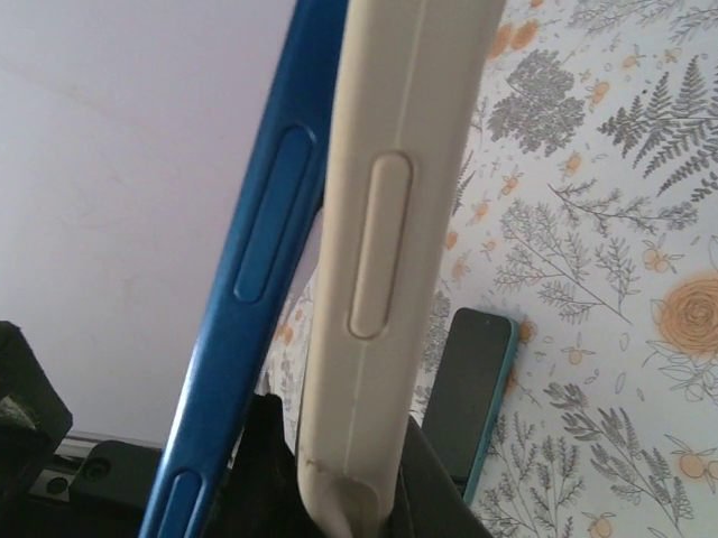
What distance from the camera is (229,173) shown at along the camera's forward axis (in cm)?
68.0

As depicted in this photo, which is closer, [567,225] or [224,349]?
[224,349]

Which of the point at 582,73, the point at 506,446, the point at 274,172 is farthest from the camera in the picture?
the point at 582,73

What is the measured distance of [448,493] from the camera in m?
0.06

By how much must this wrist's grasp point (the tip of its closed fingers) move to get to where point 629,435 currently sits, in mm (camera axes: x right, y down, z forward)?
(150, 58, 171)

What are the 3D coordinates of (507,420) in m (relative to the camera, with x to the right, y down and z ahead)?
(0.105, 0.108, 0.340)

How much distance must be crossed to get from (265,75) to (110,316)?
1.434 ft

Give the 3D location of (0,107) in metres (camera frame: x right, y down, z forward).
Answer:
(-0.428, -0.193, 0.571)

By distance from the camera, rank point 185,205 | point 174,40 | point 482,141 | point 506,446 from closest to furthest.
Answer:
point 506,446, point 482,141, point 174,40, point 185,205

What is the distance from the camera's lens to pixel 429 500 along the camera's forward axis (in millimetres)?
61

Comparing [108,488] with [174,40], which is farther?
[174,40]

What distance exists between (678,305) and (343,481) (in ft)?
0.90

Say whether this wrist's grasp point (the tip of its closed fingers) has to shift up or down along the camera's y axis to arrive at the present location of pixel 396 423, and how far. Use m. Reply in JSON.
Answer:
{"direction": "up", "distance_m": 0.016}

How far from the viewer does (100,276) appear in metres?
0.71

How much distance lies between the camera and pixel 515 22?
0.49 metres

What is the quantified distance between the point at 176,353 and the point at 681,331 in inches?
29.28

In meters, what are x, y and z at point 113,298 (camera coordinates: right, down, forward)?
(-0.375, 0.045, 0.732)

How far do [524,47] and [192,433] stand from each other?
48.8 centimetres

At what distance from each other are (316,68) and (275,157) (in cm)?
1.3

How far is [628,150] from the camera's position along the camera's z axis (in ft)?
1.07

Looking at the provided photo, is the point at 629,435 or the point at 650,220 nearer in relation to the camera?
the point at 629,435

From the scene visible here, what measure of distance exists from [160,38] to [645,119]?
531 millimetres

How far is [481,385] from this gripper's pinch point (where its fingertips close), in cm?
28.6

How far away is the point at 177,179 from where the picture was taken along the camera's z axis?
0.67m

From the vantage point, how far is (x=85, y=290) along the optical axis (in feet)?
2.35

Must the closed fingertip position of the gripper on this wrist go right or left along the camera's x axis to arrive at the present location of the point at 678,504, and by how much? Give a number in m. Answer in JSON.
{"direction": "right", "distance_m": 0.157}

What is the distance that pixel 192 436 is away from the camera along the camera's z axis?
81 mm
